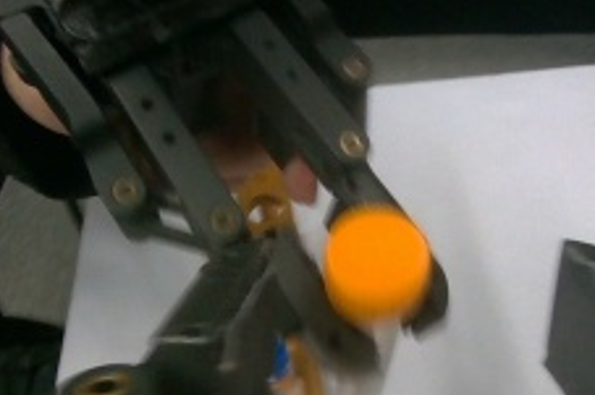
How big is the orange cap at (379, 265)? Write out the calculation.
Actual size ~ 2.0 cm
Opposite edges: (326, 265), (431, 265)
Size in pixels = 431 - 326 = 105 px
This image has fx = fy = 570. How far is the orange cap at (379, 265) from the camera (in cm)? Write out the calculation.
Distance = focal length * actual size / size in pixels = 570 * 2.0 / 105 = 10.9 cm
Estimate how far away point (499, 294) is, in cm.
41.3
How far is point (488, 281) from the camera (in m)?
0.419
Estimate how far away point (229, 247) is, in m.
0.126
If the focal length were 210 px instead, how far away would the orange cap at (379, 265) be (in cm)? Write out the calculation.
Distance = focal length * actual size / size in pixels = 210 * 2.0 / 105 = 4.0 cm
